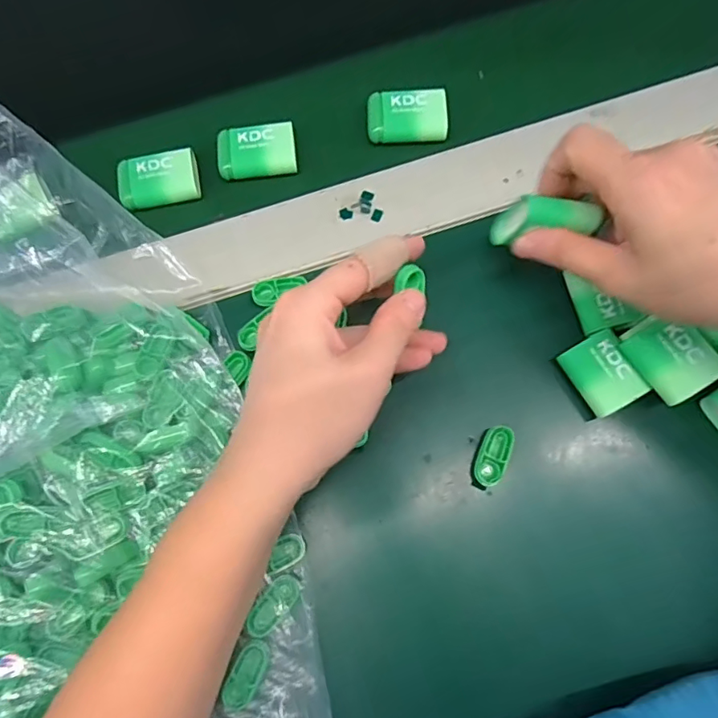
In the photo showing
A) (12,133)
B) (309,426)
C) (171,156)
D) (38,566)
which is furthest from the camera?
(171,156)

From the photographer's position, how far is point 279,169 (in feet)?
1.095

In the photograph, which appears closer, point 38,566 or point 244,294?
point 38,566

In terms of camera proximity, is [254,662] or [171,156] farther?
[171,156]

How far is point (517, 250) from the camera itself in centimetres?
27.8

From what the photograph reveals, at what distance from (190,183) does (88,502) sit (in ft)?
0.668

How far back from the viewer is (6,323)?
0.277 m

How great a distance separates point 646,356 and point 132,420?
0.283 meters

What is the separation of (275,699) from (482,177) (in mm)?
328

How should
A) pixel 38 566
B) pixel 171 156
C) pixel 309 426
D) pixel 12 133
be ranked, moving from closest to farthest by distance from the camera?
pixel 309 426
pixel 38 566
pixel 12 133
pixel 171 156

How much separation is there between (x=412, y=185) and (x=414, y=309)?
0.432 feet

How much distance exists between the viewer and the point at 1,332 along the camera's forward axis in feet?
0.903

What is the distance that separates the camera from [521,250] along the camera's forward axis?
0.908 feet

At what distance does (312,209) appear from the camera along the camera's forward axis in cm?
32.8

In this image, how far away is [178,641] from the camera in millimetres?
182

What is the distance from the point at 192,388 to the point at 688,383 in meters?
0.259

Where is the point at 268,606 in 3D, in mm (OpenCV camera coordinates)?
(-48, 130, 253)

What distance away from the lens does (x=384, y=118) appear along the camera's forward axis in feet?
1.118

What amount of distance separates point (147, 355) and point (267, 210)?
0.398 feet

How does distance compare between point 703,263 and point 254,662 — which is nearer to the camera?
point 703,263

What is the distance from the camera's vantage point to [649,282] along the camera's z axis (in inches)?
9.23

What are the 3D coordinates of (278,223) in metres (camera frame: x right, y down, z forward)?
(-0.053, -0.085, 0.325)

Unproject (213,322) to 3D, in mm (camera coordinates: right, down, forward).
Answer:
(-89, -22, 302)
